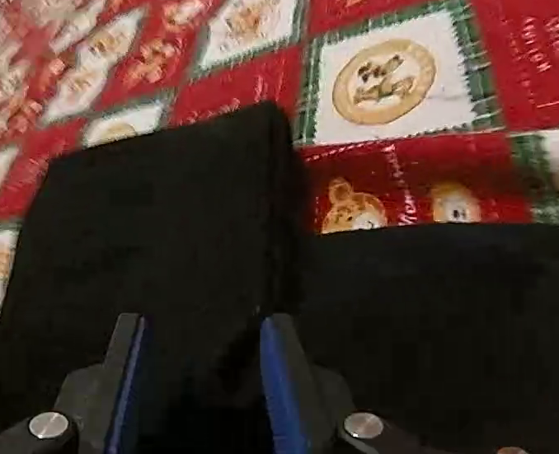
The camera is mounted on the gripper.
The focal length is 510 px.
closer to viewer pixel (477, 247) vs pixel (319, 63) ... Pixel (477, 247)
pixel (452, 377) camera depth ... 5 inches
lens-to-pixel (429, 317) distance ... 5 inches
